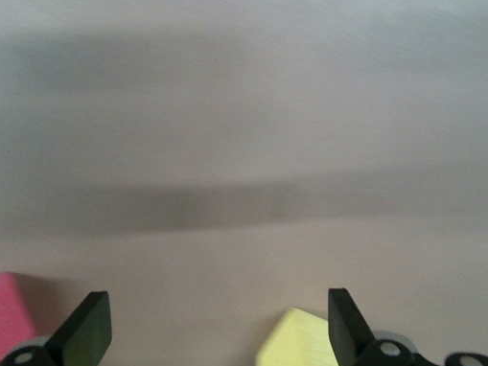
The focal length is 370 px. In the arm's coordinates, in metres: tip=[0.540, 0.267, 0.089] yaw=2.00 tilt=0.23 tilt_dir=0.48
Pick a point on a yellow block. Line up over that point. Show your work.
Yellow block: pixel (294, 358)
Where the gripper would land: (225, 201)
Gap right in the picture ≈ 0.045 m
Gap up in the picture ≈ -0.099 m
Picture right, in the arm's axes = (cos(yaw), sin(yaw)) = (cos(2.00), sin(2.00)) = (-0.416, 0.909)
Picture up, in the arm's axes = (-sin(yaw), cos(yaw)) = (-0.909, -0.416)
Move = gap right × picture right + gap up × picture up = 0.045 × (-0.416, 0.909) + (-0.099) × (-0.909, -0.416) = (0.071, 0.082) m
Target = tip + move = (0.540, 0.267) + (0.071, 0.082) = (0.611, 0.349) m
Length of the move = √(0.071² + 0.082²) = 0.108 m
Lined up already (within 0.02 m)? 0.108 ≥ 0.02, so no
